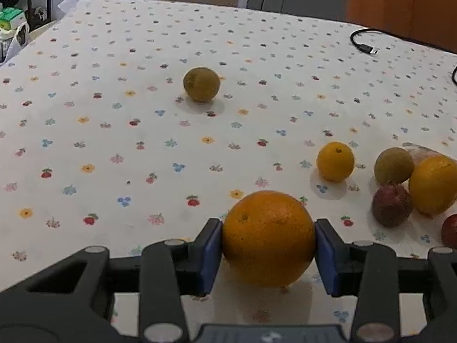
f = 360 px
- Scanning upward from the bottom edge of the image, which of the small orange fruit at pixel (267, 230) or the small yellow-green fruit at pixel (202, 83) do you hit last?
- The small yellow-green fruit
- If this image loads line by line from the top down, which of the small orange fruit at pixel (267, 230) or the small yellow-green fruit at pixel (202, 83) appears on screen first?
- The small yellow-green fruit
